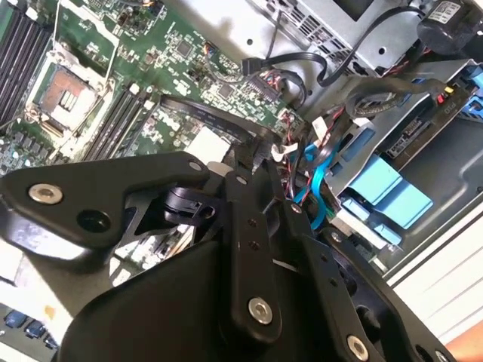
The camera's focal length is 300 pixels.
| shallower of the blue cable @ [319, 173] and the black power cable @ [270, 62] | the blue cable |
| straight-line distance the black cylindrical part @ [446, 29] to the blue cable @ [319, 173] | 0.122m |
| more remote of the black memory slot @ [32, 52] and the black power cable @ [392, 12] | the black memory slot |
